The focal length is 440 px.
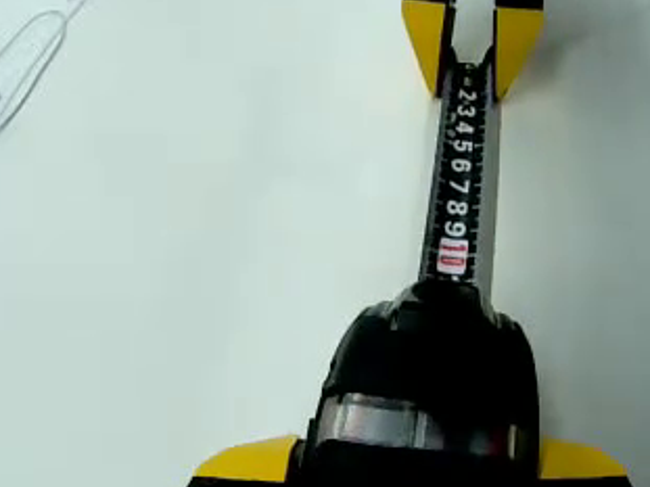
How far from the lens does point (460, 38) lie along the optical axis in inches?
8.86

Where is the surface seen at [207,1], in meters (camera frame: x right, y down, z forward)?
(-0.103, -0.189, 0.309)

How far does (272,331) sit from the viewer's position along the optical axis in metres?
0.176

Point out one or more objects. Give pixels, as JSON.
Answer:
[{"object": "black case", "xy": [419, 450]}]

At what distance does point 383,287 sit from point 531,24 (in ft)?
0.439

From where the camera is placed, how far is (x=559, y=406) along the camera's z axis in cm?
13.5

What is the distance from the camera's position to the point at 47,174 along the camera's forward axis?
26.4cm

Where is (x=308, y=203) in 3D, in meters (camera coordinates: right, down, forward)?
(-0.008, -0.018, 0.198)

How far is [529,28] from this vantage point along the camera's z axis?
0.165 meters

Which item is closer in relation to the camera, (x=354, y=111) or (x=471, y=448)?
(x=471, y=448)

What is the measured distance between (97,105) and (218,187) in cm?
15.1

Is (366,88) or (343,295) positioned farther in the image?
(366,88)

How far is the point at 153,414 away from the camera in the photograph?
0.171 meters

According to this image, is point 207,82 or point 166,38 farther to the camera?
point 166,38

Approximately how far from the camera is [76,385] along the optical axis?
0.613 feet

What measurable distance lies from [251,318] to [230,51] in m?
0.179

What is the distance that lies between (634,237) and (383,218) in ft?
0.360

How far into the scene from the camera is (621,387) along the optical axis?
13.1cm
